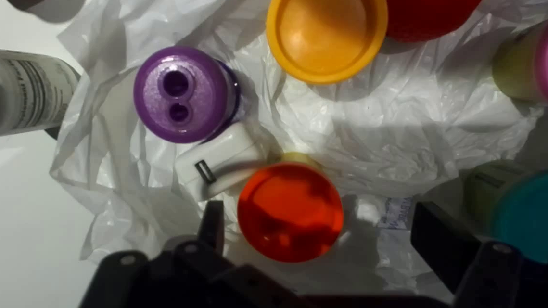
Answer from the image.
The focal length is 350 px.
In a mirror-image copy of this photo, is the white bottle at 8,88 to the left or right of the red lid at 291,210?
Right

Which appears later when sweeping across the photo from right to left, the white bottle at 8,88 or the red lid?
The white bottle

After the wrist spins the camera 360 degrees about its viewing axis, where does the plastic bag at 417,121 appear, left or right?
Right

